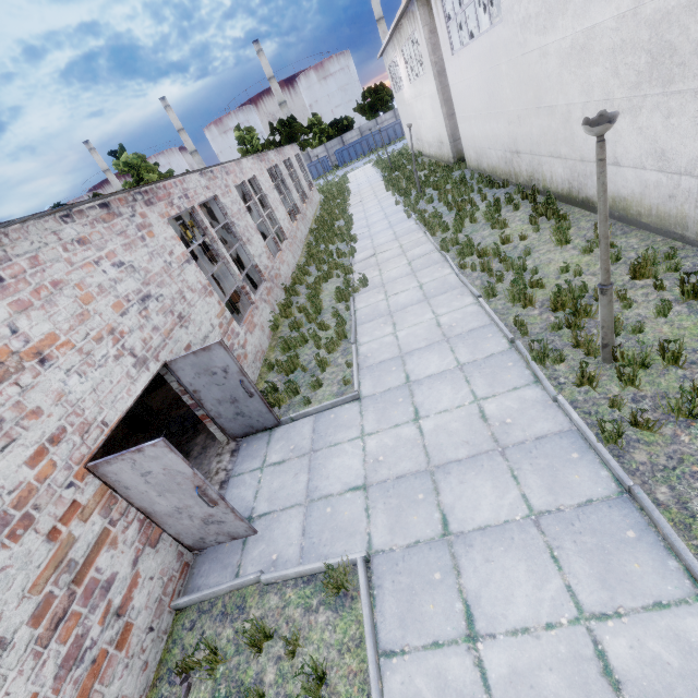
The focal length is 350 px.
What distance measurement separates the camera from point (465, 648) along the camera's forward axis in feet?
10.9

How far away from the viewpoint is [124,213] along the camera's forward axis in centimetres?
670

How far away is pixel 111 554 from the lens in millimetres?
4305

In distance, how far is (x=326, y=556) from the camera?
4.60 metres

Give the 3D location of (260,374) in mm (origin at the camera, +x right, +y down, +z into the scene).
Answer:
(-2418, 697, 9492)

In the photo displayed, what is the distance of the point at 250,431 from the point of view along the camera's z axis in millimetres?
7262

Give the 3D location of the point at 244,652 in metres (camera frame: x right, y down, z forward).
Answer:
(-1.21, 3.54, 4.07)

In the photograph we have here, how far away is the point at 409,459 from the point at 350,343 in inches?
162

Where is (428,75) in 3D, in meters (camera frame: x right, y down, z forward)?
(4.38, -15.13, 19.33)

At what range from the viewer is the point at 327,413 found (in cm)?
697

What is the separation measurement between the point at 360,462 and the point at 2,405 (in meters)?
4.52

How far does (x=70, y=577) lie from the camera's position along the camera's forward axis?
3.81m

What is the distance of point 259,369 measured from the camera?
31.7 feet

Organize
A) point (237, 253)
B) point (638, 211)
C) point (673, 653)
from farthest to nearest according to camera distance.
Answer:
1. point (237, 253)
2. point (638, 211)
3. point (673, 653)

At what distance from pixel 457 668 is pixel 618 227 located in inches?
364

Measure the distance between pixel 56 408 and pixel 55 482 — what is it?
0.88m

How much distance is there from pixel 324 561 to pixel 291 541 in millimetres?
777

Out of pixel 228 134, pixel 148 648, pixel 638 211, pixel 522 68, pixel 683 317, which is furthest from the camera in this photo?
pixel 228 134

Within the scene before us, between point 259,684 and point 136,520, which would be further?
point 136,520

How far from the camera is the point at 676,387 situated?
4520 mm

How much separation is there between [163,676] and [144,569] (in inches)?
47.4

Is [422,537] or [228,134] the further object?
[228,134]

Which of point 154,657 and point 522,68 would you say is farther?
point 522,68
